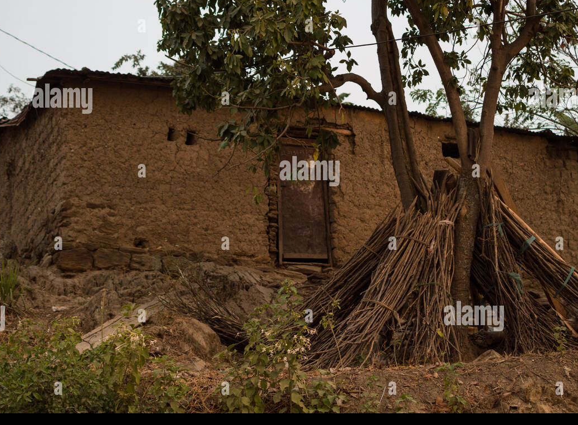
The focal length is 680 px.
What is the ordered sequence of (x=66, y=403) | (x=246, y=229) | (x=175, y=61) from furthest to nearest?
(x=246, y=229), (x=175, y=61), (x=66, y=403)

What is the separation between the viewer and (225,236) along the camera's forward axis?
26.0 ft

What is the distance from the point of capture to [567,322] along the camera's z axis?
18.3ft

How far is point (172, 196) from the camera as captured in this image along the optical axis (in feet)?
25.7

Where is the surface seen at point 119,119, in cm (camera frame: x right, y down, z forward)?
(-191, -105, 777)

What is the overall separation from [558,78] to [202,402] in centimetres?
523

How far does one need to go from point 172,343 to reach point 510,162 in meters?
5.95

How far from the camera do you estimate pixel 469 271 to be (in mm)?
5882

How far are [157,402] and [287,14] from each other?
323cm

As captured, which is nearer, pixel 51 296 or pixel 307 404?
pixel 307 404

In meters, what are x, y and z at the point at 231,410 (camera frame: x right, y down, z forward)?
(-0.31, 1.08, 3.80)

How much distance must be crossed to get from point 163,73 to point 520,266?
998 cm

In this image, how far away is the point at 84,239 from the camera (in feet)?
24.2

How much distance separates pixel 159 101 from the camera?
795 cm

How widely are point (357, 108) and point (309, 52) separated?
300 cm

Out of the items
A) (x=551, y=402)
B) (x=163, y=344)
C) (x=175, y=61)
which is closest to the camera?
(x=551, y=402)

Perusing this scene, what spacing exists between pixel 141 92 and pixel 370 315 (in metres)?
4.13

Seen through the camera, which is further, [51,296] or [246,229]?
[246,229]

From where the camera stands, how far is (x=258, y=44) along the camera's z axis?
5.81 metres

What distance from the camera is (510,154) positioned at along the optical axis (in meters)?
9.40

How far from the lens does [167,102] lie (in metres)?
7.99

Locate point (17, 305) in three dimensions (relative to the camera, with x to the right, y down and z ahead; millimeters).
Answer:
(-2533, 870, 6495)

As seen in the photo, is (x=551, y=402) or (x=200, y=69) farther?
(x=200, y=69)
